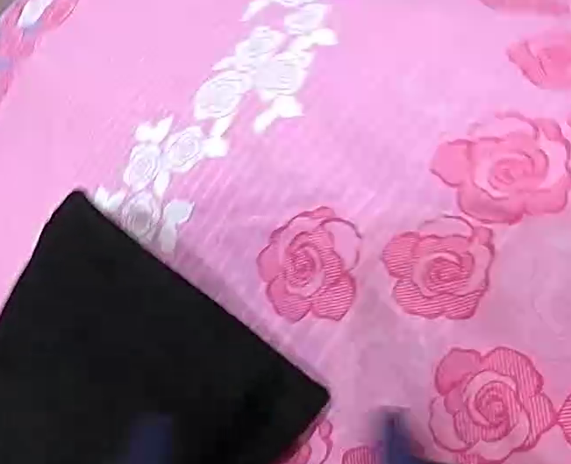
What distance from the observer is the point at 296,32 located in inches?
8.56

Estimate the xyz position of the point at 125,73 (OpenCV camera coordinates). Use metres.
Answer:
(-0.081, -0.083, 0.265)

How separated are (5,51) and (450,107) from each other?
1.097 feet

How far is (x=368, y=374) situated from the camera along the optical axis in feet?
0.480

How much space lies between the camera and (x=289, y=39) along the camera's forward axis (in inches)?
8.55

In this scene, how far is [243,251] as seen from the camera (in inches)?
7.20

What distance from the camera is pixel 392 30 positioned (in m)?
0.196

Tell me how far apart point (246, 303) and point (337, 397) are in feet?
0.145

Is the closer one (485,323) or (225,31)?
(485,323)

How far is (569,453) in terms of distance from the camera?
0.372 feet

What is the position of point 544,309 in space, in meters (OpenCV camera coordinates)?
(0.069, 0.019, 0.132)

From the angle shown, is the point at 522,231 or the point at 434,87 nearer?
the point at 522,231

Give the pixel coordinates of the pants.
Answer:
[103, 378]

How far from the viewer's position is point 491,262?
144 mm

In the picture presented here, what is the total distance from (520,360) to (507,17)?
0.122 metres

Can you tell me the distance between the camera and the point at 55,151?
0.267 meters

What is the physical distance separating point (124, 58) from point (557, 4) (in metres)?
0.210
